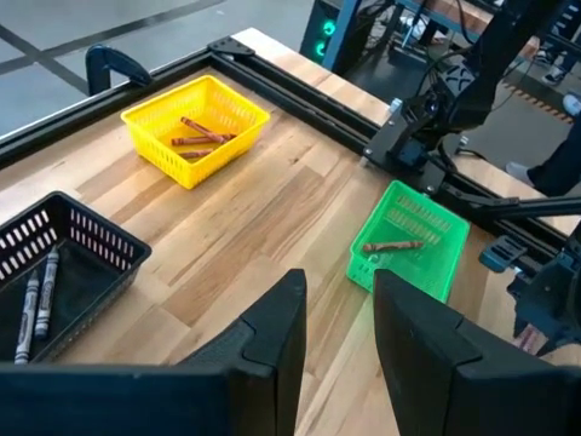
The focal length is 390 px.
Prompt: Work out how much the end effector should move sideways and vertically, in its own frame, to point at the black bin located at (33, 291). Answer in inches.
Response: You'd move 10.0 in left and 4.7 in down.

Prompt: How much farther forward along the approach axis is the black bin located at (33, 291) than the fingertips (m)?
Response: 0.205 m.

